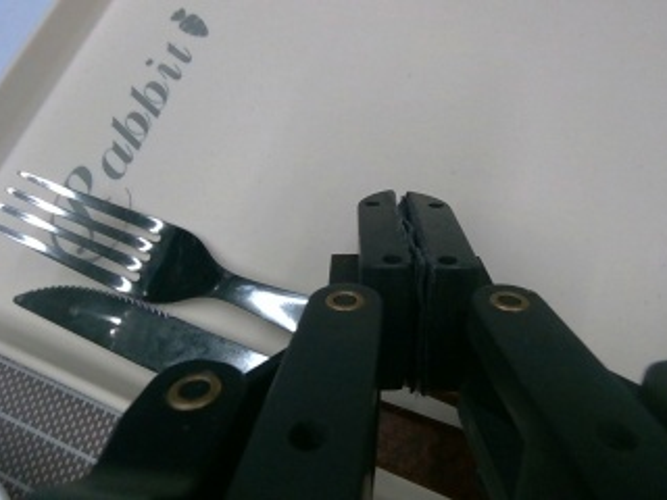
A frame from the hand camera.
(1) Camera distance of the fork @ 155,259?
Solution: 13.7cm
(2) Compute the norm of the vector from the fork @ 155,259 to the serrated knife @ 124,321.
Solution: 1.9cm
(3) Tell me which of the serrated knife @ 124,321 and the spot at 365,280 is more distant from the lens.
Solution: The serrated knife @ 124,321
